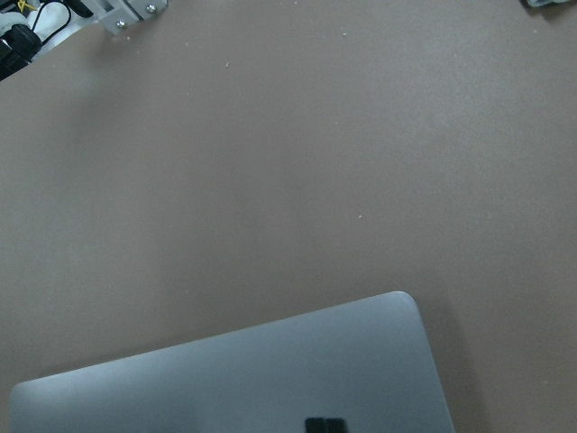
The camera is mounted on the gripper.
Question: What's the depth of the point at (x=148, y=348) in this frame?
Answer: 27 centimetres

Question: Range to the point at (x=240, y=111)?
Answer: 31 centimetres

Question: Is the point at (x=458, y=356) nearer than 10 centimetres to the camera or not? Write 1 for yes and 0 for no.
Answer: 0

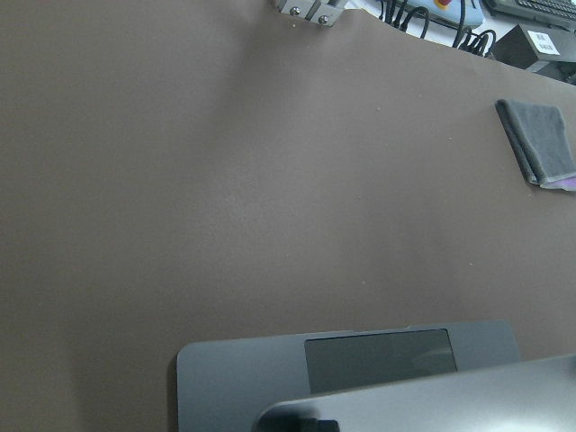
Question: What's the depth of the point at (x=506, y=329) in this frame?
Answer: 38 centimetres

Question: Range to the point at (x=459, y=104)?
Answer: 49 centimetres

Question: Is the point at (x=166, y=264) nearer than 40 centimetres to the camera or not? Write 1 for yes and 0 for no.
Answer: 1

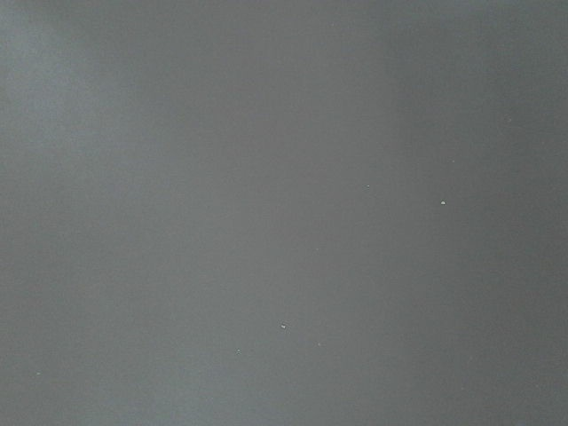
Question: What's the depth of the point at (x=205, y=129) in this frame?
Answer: 38 centimetres

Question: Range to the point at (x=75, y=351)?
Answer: 38 centimetres

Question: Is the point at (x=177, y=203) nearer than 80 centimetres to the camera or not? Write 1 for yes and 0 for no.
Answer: 1

